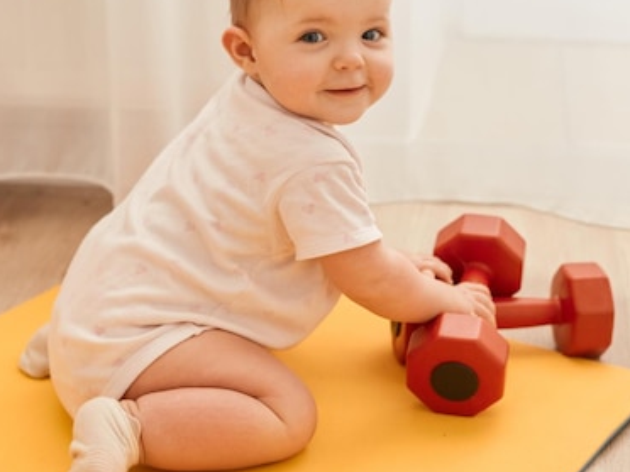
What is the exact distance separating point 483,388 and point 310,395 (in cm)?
15

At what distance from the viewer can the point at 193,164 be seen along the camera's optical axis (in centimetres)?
126

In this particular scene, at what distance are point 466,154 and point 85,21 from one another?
0.50 metres

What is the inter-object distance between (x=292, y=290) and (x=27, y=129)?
0.70 metres

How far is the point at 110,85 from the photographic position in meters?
1.73

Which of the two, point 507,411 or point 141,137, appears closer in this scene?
point 507,411

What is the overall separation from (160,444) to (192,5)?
71 centimetres

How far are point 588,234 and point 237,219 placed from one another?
0.62 meters

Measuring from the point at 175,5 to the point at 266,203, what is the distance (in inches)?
22.2

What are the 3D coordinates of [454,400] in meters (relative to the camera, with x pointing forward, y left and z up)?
(1.26, -0.12, -0.14)

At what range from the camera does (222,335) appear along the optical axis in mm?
1225

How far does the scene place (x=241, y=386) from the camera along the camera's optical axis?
120 centimetres

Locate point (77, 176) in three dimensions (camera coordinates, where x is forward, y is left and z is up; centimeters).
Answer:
(184, 30, 8)

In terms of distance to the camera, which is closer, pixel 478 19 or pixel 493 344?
pixel 493 344

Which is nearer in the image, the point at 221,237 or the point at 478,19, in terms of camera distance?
the point at 221,237

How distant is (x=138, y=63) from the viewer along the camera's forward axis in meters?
1.72

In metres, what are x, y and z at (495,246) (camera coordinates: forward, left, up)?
(1.43, -0.18, -0.01)

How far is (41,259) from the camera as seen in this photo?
1675mm

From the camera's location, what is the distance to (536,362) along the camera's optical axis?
138 centimetres

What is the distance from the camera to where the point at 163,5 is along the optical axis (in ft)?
5.55

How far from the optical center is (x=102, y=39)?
1.80m
